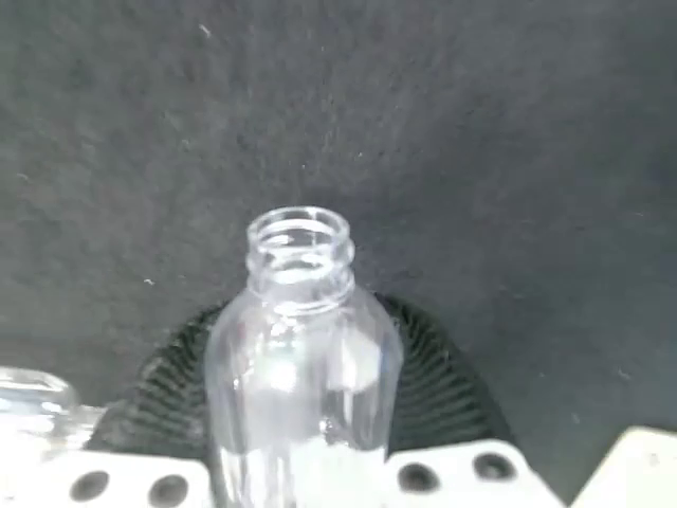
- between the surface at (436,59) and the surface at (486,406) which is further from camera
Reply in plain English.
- That would be the surface at (436,59).
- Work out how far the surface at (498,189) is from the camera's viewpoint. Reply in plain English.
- 153 mm.
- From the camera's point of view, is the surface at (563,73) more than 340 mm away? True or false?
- false
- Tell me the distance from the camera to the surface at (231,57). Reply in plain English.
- I'd say 134 mm.
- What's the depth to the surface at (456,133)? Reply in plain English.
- It's about 145 mm away.
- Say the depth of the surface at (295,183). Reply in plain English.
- The depth is 150 mm.
